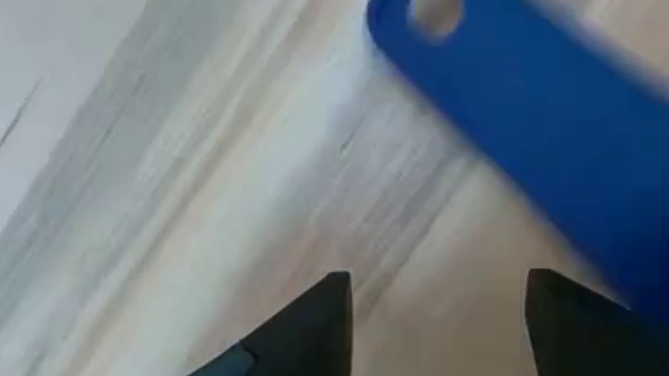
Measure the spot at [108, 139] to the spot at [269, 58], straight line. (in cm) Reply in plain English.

In the real scene, the spot at [108, 139] and the spot at [269, 58] are separated by 4.5 centimetres, point to point.

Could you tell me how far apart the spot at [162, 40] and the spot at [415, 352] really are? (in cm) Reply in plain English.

The spot at [162, 40] and the spot at [415, 352] sit about 9.4 centimetres from each other.

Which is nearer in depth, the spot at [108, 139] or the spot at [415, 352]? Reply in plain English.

Between the spot at [108, 139] and the spot at [415, 352], the one closer to the camera is the spot at [415, 352].

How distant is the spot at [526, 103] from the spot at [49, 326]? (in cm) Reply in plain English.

Measured in 3D, the distance from the spot at [49, 326] to the spot at [526, 103] is 12.4 centimetres.

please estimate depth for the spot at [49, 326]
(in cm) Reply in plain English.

The photo places the spot at [49, 326] at a depth of 14.2 centimetres.

